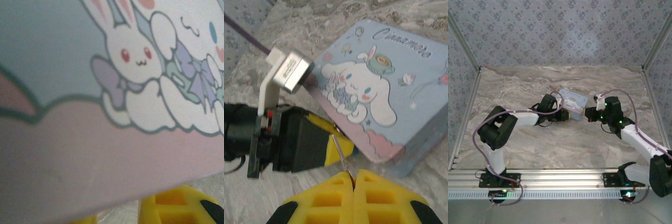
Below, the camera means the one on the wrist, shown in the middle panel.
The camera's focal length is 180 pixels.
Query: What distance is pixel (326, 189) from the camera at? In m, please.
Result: The camera is 0.073 m from pixel (326, 189).
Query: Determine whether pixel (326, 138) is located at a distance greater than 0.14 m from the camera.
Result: yes
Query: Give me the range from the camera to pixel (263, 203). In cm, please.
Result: Roughly 31.9 cm.
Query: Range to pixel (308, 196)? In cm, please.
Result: 6.9 cm, roughly.
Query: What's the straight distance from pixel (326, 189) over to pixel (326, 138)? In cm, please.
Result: The distance is about 11.9 cm.
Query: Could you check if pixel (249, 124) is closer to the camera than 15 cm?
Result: no
